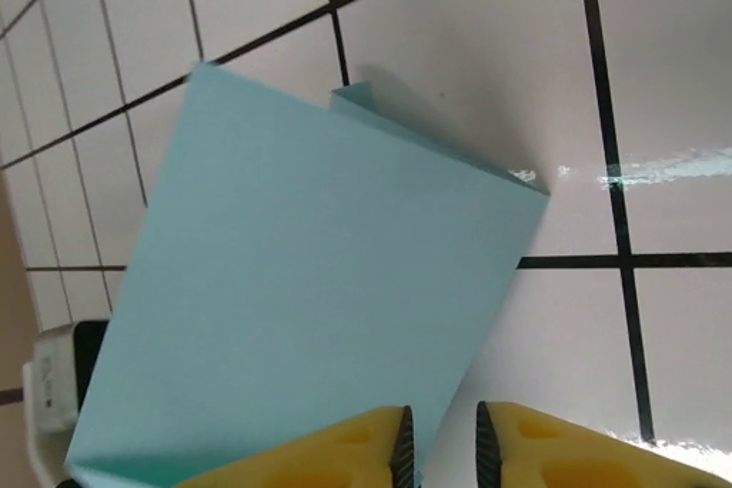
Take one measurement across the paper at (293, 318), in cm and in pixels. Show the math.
True size ≈ 9.7 cm
Endpoints: (130, 264), (461, 375)
Size in pixels = √((461 − 130)² + (375 − 264)²) = 349 px
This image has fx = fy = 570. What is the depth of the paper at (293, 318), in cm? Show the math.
Distance from the camera = focal length × true size ÷ size in pixels = 570 × 9.7 ÷ 349 = 15.8 cm
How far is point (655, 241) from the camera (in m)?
0.15
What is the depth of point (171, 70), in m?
0.30
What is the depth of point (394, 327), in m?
0.16
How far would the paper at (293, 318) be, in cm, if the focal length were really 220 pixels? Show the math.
Distance from the camera = focal length × true size ÷ size in pixels = 220 × 9.7 ÷ 349 = 6.1 cm
